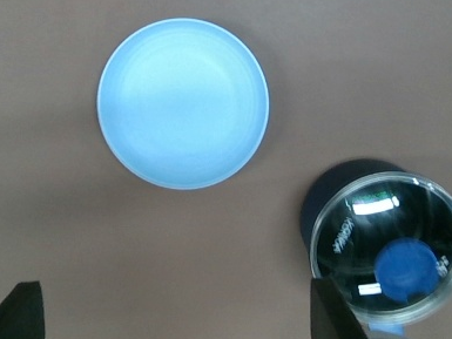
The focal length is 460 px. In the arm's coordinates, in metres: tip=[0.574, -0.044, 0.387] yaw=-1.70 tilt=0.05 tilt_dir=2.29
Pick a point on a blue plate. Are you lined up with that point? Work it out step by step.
Blue plate: at (182, 94)
Going straight down, the gripper lands at: (205, 122)
Gap right in the image ≈ -0.028 m
Gap up in the image ≈ 0.034 m
Image right, in the arm's axes = (cos(yaw), sin(yaw)) = (cos(-1.70), sin(-1.70)) = (-0.129, -0.992)
Image up, in the arm's axes = (-sin(yaw), cos(yaw)) = (0.992, -0.129)
Move = gap right · image right + gap up · image up = -0.028 · (-0.129, -0.992) + 0.034 · (0.992, -0.129) = (0.037, 0.023) m
Goal = tip + move = (0.574, -0.044) + (0.037, 0.023) = (0.611, -0.021) m
Length of the move = √(0.037² + 0.023²) = 0.044 m
Lined up (within 0.02 m)? 0.044 ≥ 0.02, so no
